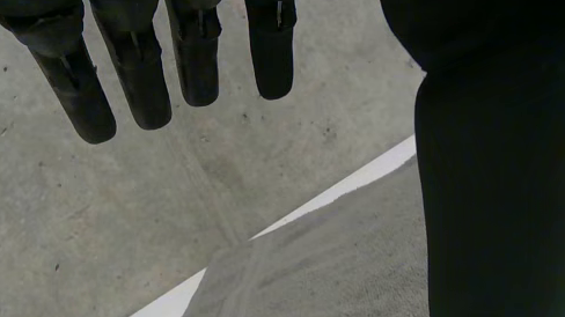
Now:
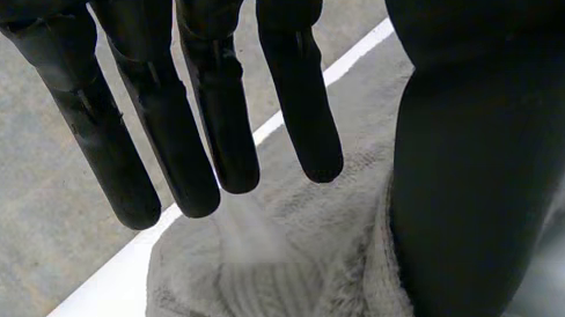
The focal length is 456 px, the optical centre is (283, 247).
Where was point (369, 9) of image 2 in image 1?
[286, 197]
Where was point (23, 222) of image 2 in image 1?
out of view
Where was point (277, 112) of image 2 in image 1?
[184, 281]
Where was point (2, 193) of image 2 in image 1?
out of view
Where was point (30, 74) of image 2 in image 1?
out of view
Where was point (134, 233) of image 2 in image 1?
out of view
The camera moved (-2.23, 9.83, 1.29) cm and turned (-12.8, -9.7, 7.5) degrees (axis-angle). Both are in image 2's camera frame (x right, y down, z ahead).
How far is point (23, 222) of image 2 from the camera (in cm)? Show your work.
In image 1: out of view, so can't triangulate
Depth ≈ 54.0 cm
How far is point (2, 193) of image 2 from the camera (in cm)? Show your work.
In image 1: out of view, so can't triangulate
Depth ≈ 52.6 cm
